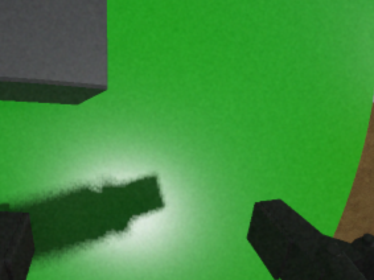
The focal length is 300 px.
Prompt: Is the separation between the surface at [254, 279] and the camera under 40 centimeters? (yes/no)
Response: yes

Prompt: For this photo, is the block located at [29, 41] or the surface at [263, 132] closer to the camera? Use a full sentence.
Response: Of the block located at [29, 41] and the surface at [263, 132], nearest the camera position is the block located at [29, 41].

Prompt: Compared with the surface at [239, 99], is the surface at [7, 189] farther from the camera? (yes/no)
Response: no

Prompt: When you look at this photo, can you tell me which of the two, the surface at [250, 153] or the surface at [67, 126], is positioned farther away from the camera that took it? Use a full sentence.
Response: Of the surface at [250, 153] and the surface at [67, 126], the more distant from the viewpoint is the surface at [250, 153].

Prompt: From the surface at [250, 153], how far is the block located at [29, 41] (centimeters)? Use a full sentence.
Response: As the crow flies, the surface at [250, 153] to the block located at [29, 41] is 12.3 centimeters.

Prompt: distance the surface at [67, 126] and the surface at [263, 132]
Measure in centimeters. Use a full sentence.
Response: A string stretched from the surface at [67, 126] to the surface at [263, 132] would measure 11.1 centimeters.

